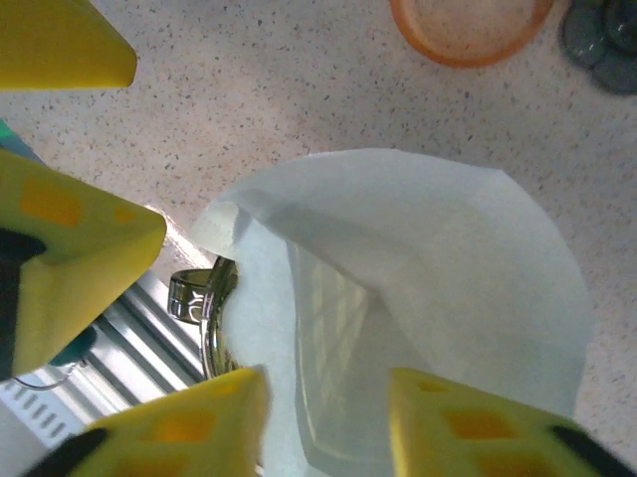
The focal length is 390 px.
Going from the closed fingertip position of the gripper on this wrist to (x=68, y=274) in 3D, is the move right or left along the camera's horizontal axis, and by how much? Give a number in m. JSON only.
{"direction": "left", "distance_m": 0.045}

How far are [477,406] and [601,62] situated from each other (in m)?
0.280

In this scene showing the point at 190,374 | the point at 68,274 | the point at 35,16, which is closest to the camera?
the point at 68,274

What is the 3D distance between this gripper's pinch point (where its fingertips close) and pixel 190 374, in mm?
246

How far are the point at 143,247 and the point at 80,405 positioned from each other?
0.305m

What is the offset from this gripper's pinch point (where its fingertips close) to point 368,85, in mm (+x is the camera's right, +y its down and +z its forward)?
(33, -145, 181)

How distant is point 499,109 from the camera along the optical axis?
0.266 metres

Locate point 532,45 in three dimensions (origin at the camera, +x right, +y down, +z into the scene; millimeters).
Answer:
(144, -134, 261)

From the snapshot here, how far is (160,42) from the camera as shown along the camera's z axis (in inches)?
11.28

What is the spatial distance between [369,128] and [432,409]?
236 mm

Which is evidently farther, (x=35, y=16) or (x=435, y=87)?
(x=435, y=87)

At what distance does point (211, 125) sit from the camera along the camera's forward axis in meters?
0.288

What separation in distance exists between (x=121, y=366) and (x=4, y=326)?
0.914ft

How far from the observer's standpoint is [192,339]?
302 mm

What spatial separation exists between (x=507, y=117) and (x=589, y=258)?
0.373 feet

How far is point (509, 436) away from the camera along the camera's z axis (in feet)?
0.206

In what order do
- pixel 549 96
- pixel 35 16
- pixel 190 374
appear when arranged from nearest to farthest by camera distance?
pixel 35 16 → pixel 549 96 → pixel 190 374

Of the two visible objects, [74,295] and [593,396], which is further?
[593,396]

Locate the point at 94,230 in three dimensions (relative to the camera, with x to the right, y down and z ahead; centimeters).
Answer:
(-4.4, -0.2, 7.5)

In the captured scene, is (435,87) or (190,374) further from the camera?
(190,374)

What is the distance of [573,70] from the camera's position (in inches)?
10.21

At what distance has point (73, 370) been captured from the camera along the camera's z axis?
0.313 meters

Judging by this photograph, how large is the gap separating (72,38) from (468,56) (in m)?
0.235

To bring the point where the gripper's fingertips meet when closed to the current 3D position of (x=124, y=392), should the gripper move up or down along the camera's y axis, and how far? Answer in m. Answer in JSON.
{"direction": "down", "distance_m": 0.086}

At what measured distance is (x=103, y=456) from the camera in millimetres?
57

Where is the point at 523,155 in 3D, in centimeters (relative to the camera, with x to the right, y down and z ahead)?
(14.0, -6.0, 26.7)

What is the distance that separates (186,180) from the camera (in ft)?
0.959
